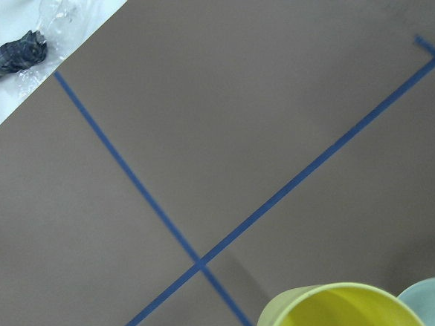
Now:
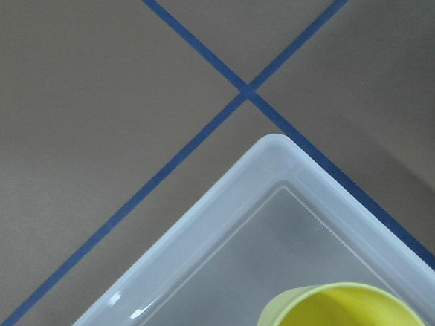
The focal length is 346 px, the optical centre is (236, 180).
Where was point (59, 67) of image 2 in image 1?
[53, 206]
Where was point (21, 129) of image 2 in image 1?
[22, 253]
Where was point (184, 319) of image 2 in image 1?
out of view
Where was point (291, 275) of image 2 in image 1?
out of view
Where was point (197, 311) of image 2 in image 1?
out of view
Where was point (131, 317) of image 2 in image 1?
out of view
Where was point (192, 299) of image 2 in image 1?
out of view
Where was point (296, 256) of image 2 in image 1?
out of view
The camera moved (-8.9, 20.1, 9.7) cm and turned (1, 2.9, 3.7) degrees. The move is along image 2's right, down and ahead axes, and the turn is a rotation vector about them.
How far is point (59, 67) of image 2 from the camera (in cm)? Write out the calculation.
In image 1: (53, 206)
Lens distortion: small
With the camera's turn undone = (53, 206) rotated by (-1, -2.9, -3.7) degrees = (32, 226)
Shift in y = 226 − 67 = 159 px
Pixels from centre = 226 − 180 = 46 px
Depth = (focal length × move down − pixels from centre × move ahead) / shift = (346 × 20.1 − 46 × 9.7) / 159 = (6954.6 − 446.2) / 159 = 6508.4 / 159 = 40.9 cm
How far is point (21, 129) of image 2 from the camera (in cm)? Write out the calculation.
In image 1: (22, 253)
Lens distortion: small
With the camera's turn undone = (22, 253) rotated by (-1, -2.9, -3.7) degrees = (2, 277)
Shift in y = 277 − 129 = 148 px
Pixels from centre = 277 − 180 = 97 px
Depth = (focal length × move down − pixels from centre × move ahead) / shift = (346 × 20.1 − 97 × 9.7) / 148 = (6954.6 − 940.9) / 148 = 6013.7 / 148 = 40.6 cm
